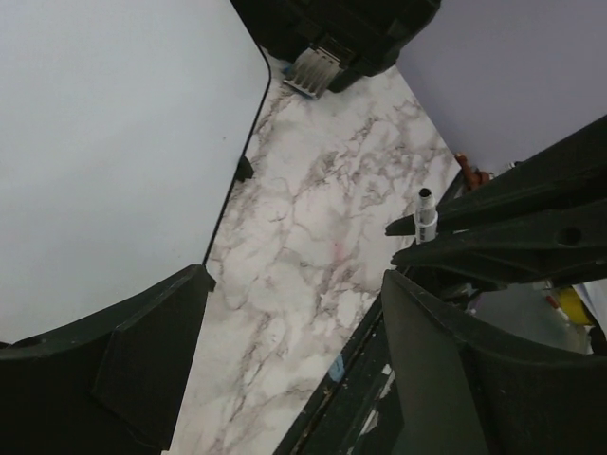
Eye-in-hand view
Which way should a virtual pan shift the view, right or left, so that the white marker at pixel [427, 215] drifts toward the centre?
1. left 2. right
2

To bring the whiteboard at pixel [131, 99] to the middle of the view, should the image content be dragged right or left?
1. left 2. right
2

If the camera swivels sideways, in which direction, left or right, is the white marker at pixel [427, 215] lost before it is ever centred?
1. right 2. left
2

